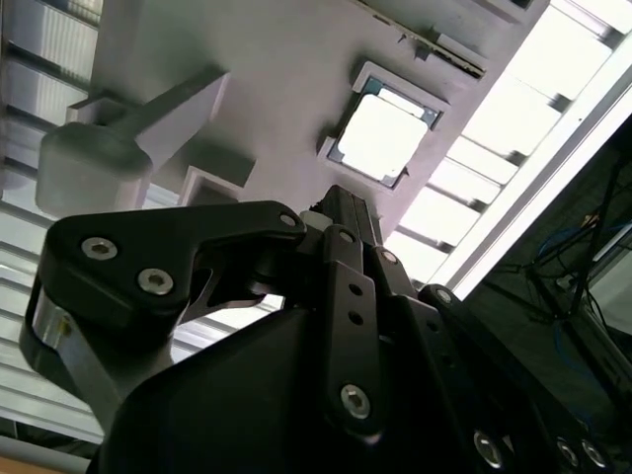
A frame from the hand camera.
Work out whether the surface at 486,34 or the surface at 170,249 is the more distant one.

The surface at 486,34.

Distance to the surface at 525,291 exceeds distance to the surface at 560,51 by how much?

40.0 in.

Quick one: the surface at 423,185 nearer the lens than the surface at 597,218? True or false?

True.

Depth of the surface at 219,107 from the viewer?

9.4 in.

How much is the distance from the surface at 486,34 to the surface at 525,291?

47.8 in.

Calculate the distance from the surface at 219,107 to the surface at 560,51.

7.9 in.

